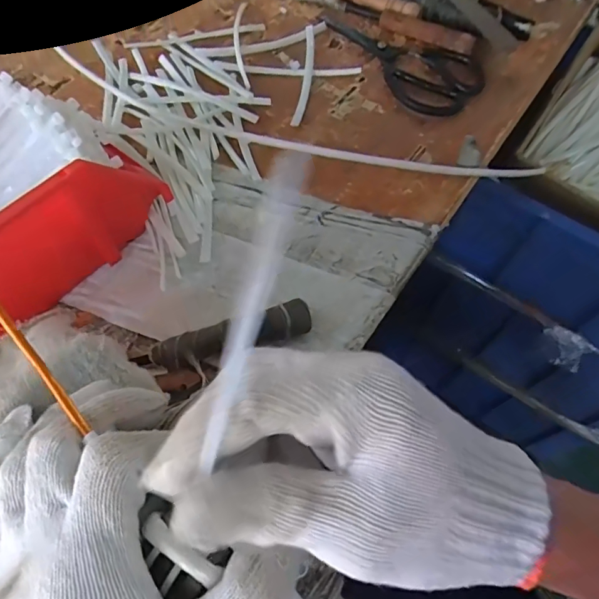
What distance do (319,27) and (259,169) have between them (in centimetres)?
26.2

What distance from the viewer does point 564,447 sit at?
3.836 ft

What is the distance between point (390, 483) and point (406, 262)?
31.2cm

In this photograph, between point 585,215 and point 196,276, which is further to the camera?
point 585,215

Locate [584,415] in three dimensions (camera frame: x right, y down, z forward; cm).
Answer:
(55.2, 22.5, 91.9)

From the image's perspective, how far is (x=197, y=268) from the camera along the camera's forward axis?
1.435 feet

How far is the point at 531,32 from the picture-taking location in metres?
0.648

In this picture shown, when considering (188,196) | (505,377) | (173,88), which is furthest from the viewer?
(505,377)

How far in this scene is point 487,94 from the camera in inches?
22.85

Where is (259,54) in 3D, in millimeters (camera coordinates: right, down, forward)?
(-52, -314, 611)

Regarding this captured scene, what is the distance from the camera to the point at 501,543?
0.549ft

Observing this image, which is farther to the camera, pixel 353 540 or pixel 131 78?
pixel 131 78

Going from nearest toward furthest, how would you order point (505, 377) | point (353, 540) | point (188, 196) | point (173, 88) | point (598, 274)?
point (353, 540) → point (188, 196) → point (173, 88) → point (598, 274) → point (505, 377)

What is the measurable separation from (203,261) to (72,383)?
0.632 ft

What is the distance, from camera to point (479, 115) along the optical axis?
56.1 centimetres

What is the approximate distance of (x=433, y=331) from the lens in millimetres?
1028

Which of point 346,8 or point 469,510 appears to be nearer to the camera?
point 469,510

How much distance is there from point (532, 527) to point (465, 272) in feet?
2.167

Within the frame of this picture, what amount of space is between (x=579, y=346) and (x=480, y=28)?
1.603 feet

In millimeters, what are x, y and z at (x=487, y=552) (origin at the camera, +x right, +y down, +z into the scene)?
(66, 89, 167)

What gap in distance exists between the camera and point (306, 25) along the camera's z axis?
2.040 feet

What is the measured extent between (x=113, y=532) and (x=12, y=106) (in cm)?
36.4

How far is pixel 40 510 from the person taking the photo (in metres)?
0.189
